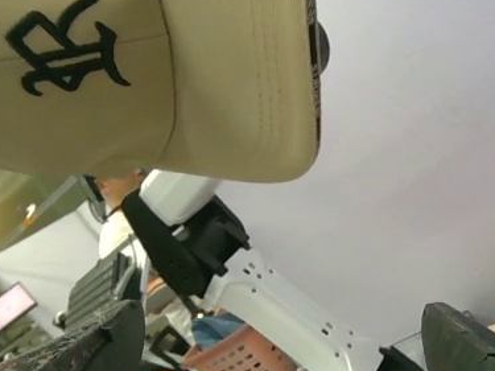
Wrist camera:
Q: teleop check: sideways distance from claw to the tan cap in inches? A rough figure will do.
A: Roughly 4 in to the left.
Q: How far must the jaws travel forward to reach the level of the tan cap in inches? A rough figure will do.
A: About 5 in along the axis.
